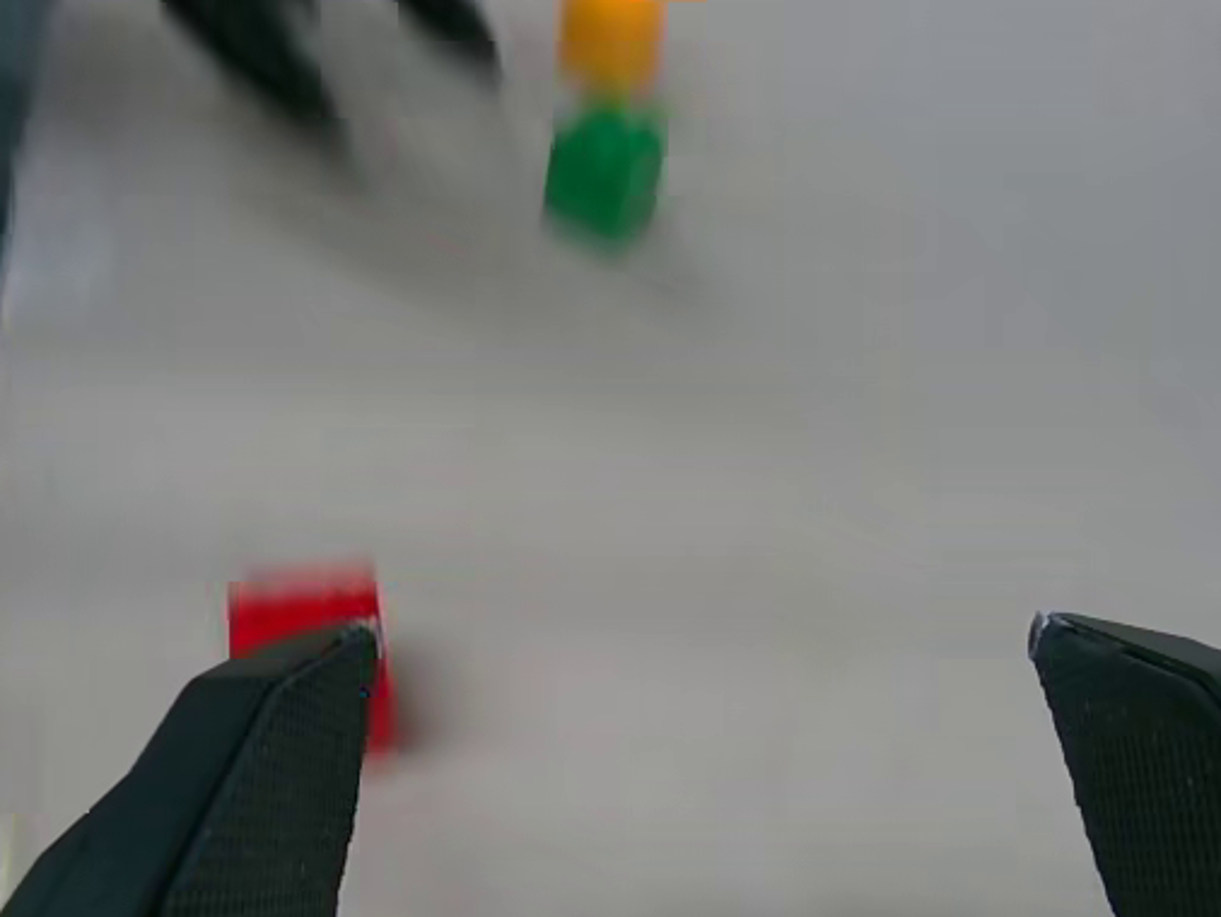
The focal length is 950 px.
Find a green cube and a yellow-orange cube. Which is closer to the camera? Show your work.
Green cube: at (606, 158), depth ≈ 32.4 cm
Yellow-orange cube: at (616, 1), depth ≈ 38.0 cm
Compare the depths: 32.4 < 38.0
Closer to the camera: green cube
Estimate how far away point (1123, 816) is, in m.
0.083
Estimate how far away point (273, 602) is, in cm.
19.6
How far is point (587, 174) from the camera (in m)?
0.328
